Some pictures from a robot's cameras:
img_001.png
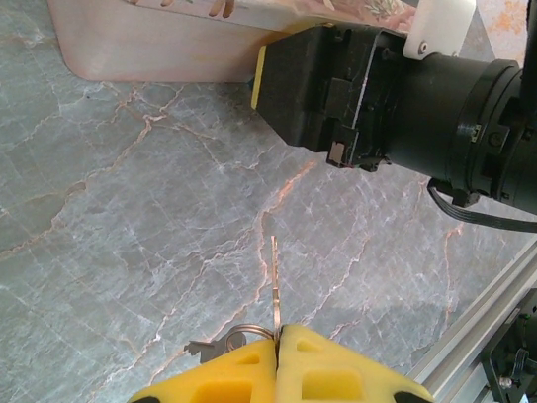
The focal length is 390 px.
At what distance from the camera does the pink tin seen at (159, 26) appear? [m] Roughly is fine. The depth is 0.18 meters.
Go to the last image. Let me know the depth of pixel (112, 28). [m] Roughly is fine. Estimated at 0.17 meters.
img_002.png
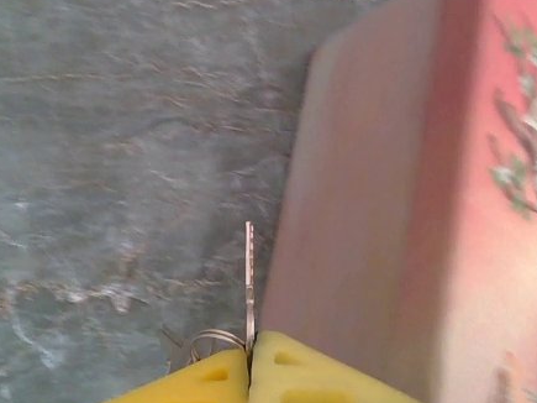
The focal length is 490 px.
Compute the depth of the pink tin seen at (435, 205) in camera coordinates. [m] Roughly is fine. Somewhere near 0.09 meters.
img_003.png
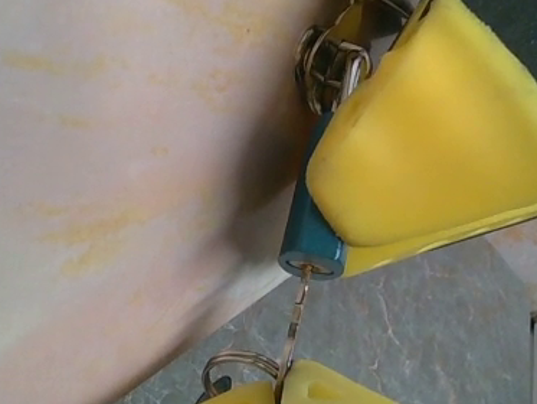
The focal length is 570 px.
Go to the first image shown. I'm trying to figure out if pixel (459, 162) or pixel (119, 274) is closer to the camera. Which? Pixel (459, 162), it seems.
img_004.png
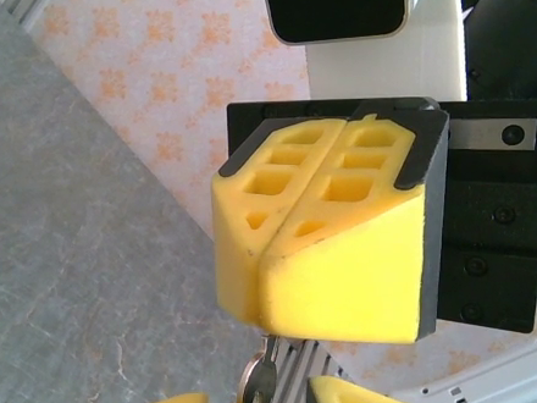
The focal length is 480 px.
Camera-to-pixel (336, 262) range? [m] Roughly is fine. The camera is 0.09 meters from pixel (336, 262).
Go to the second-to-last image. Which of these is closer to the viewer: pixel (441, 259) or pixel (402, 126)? Pixel (402, 126) is nearer.
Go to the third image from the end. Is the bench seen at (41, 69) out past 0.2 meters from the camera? no
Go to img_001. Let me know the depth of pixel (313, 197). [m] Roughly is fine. 0.30 meters, roughly.
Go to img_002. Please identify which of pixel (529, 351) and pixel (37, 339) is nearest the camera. Should be pixel (529, 351).
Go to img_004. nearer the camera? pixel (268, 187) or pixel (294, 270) The closer one is pixel (294, 270).
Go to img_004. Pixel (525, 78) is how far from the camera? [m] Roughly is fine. About 0.19 meters.
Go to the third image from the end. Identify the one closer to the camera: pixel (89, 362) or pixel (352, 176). Pixel (352, 176), I think.
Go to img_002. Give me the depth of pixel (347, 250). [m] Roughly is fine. Estimated at 0.12 meters.
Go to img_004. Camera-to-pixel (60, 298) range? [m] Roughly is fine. I'd estimate 0.44 meters.
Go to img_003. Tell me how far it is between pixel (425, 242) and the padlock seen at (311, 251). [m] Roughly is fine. It comes to 0.02 meters.
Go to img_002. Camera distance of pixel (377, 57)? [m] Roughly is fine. Looks like 0.13 meters.
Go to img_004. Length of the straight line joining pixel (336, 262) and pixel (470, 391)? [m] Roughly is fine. Around 0.39 meters.
